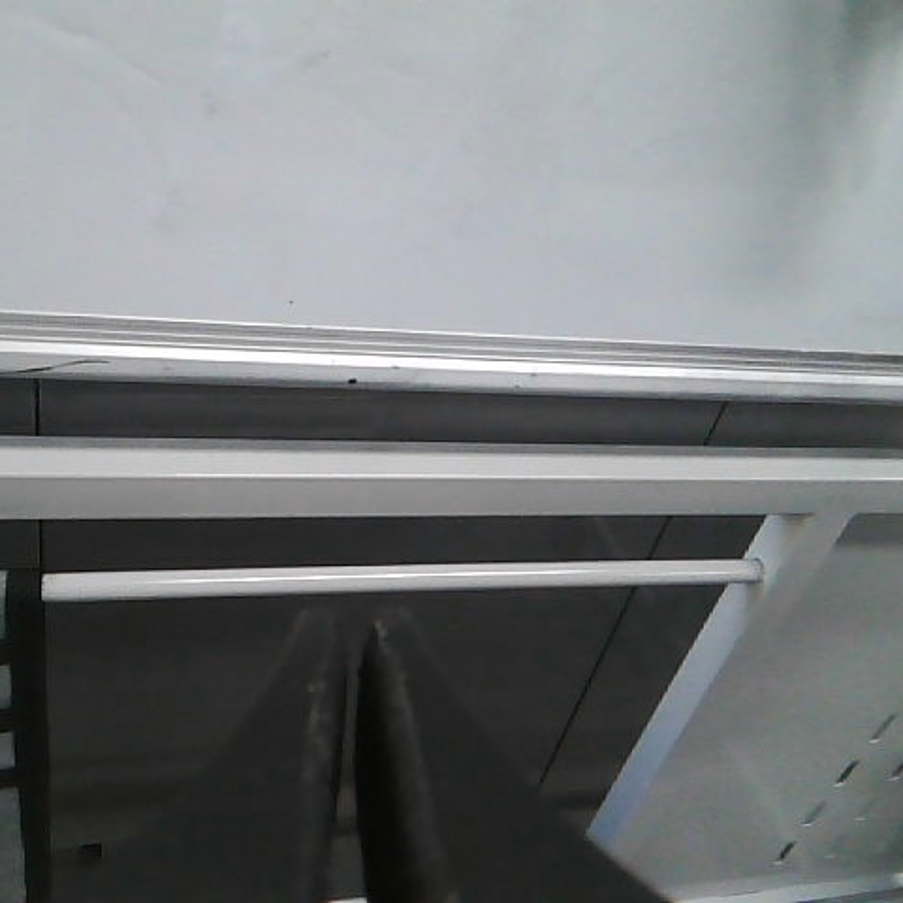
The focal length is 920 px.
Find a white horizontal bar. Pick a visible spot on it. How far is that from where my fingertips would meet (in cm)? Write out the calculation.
Where the fingertips would meet: at (355, 677), depth ≈ 11.6 cm
White horizontal bar: at (394, 582), depth ≈ 35.5 cm
Forward = object depth - fingertip depth = 35.5 - 11.6 = 23.9 cm
Right of the fingertips ≈ 1.4 cm
Down from the fingertips ≈ 3.2 cm
Total distance = sqrt(forward^2 + right^2 + down^2) = sqrt(23.9^2 + 1.4^2 + 3.2^2) = 24.2 cm
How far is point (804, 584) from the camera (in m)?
0.406
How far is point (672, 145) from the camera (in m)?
0.265
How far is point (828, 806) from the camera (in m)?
0.577
